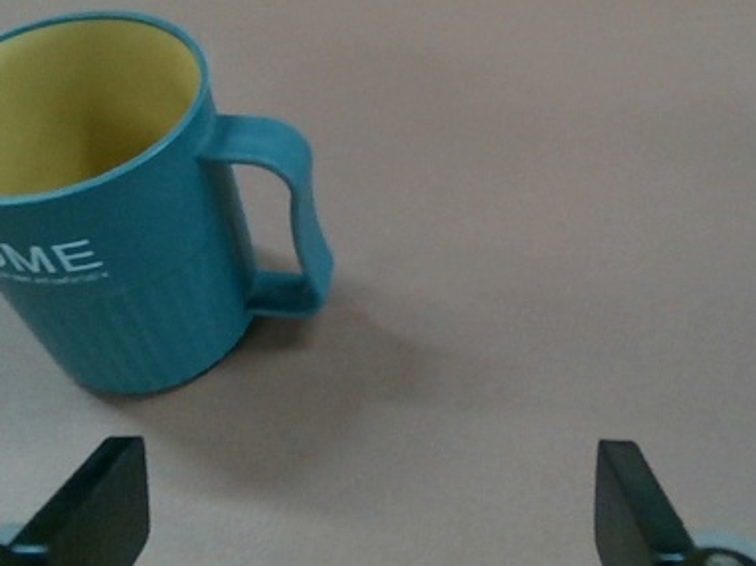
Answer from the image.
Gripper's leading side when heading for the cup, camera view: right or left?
Left

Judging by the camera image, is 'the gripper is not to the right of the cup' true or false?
False

